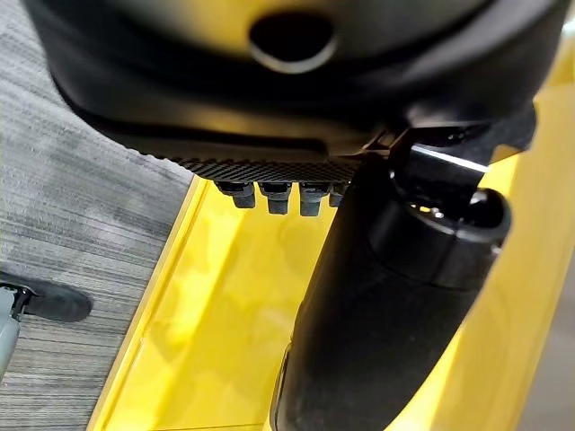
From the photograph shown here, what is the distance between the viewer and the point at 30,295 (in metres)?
0.488

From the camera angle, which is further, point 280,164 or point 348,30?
point 280,164

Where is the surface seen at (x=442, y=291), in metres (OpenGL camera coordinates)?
(0.032, -0.015, -0.063)

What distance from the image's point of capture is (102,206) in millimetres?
545

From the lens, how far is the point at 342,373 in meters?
0.081

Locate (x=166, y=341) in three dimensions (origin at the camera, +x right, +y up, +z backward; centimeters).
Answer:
(-23.4, -19.8, -46.8)

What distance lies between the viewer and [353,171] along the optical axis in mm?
80

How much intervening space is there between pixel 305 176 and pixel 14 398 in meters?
0.772

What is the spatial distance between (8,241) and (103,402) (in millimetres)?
327

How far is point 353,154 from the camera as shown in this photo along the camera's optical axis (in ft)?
0.216

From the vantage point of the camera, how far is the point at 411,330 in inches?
2.75

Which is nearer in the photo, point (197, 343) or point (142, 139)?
point (142, 139)

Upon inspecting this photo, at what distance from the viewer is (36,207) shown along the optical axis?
48.7 cm

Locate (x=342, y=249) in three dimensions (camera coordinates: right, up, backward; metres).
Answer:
(0.011, -0.006, -0.071)

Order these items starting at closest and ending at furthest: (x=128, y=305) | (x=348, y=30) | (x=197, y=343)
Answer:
(x=348, y=30) < (x=197, y=343) < (x=128, y=305)

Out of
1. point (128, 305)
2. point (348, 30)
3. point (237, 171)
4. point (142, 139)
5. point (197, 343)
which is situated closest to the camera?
point (348, 30)

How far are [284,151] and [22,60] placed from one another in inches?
26.09

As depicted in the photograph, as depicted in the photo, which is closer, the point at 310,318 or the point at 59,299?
the point at 310,318

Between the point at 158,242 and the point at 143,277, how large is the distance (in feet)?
0.268

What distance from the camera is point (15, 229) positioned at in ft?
1.558

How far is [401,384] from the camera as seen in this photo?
0.260ft

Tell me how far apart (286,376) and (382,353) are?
4.2 cm

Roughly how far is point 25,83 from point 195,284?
453 mm
